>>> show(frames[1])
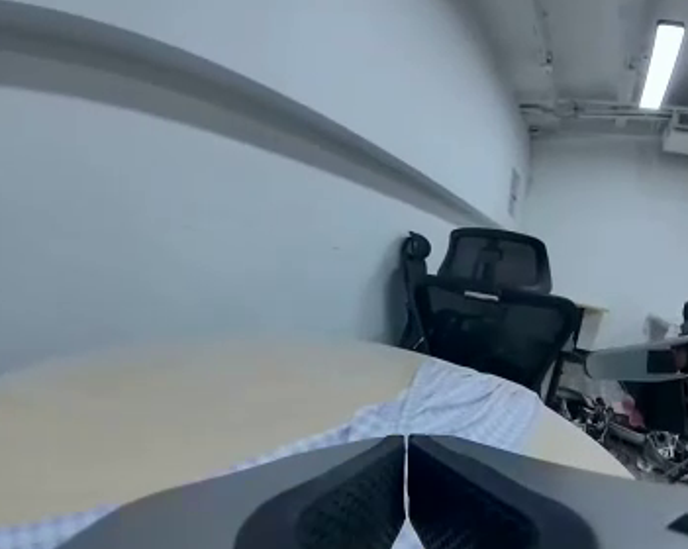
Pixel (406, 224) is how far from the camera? Around 1.8 meters
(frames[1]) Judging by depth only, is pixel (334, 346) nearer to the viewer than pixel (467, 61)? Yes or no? Yes
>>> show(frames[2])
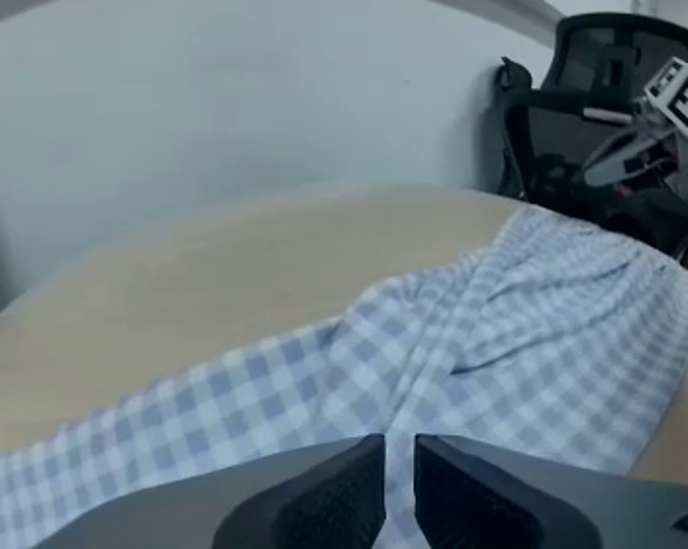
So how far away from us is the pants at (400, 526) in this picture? Around 0.1 meters
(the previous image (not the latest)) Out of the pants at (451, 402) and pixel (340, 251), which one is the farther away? Pixel (340, 251)
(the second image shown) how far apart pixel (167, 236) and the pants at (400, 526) Around 0.5 meters
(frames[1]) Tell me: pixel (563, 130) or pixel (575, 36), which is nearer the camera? Pixel (575, 36)
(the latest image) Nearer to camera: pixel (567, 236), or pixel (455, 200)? Pixel (567, 236)
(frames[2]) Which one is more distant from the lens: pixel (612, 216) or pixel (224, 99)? Pixel (224, 99)
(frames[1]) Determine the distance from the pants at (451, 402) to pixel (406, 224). Around 1.5 meters
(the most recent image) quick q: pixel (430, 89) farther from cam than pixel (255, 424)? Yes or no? Yes
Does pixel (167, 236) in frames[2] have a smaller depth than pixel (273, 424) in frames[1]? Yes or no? No
